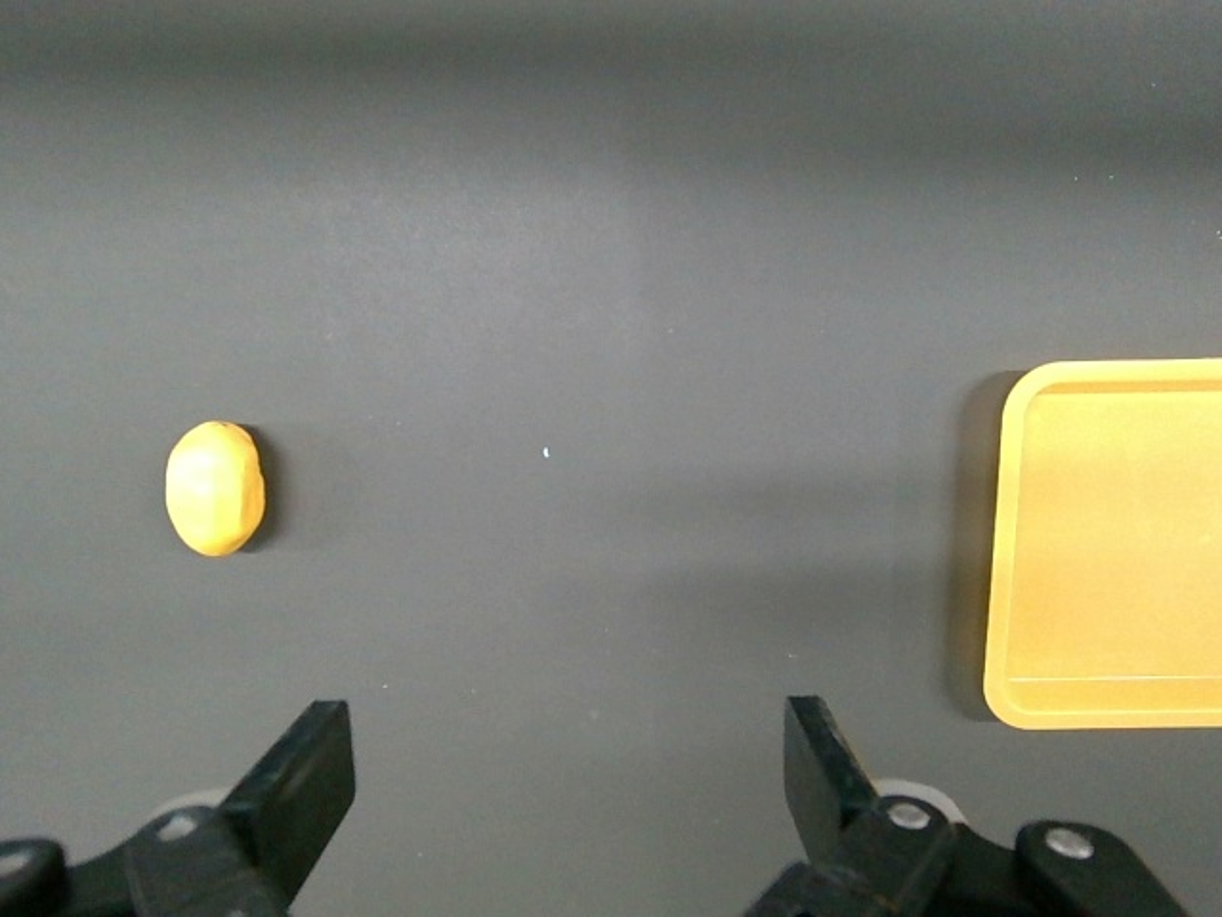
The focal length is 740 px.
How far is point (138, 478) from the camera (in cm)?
53.4
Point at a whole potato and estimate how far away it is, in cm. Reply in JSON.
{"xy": [214, 488], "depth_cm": 48.7}
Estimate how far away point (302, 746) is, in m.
0.130
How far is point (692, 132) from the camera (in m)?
0.488
